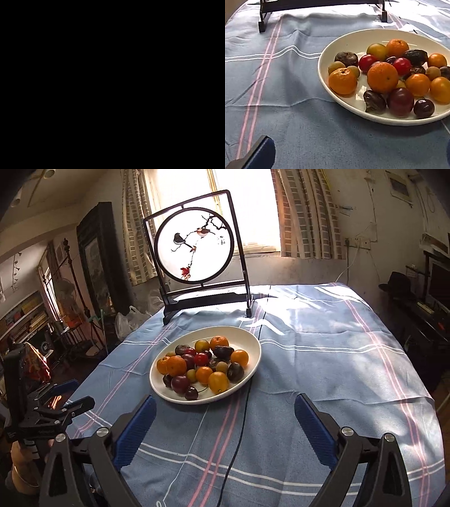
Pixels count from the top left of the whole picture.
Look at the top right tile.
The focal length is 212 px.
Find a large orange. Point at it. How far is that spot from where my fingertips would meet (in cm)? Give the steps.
Where the fingertips would meet: pixel (360, 134), depth ≈ 13.1 cm
Large orange: pixel (382, 76), depth ≈ 28.4 cm
Forward = object depth - fingertip depth = 28.4 - 13.1 = 15.3 cm
Right of the fingertips ≈ 3.0 cm
Down from the fingertips ≈ -3.7 cm
Distance = √(forward² + right² + down²) = √(15.3² + 3.0² + (-3.7)²) = 16.0 cm
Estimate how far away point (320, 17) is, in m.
0.57
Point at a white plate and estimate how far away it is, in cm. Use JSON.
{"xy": [348, 40], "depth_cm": 41.8}
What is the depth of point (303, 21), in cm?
54.5
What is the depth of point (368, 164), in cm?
24.0
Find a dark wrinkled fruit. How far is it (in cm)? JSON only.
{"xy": [416, 56], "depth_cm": 35.9}
